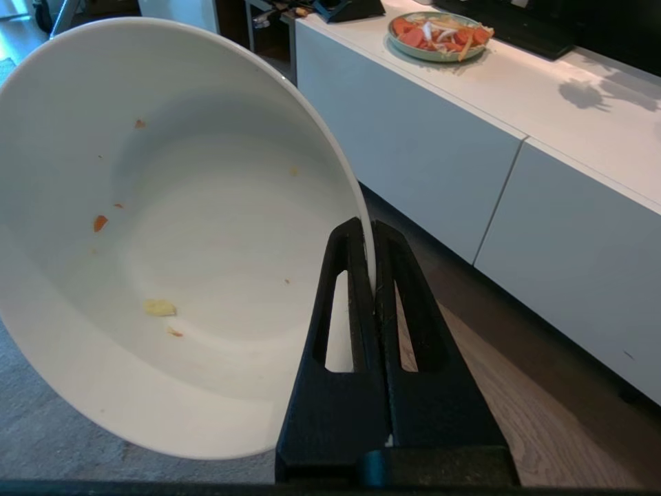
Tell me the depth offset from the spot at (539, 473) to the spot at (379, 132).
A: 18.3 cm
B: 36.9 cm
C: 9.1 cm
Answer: A
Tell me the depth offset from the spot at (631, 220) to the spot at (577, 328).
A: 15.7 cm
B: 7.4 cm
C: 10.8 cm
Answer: A
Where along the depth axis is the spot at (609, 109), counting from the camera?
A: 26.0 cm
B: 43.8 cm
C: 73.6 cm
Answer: C
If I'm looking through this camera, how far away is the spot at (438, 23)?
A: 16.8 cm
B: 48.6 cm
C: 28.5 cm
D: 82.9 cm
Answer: D
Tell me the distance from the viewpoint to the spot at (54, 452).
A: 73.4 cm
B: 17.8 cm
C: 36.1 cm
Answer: A
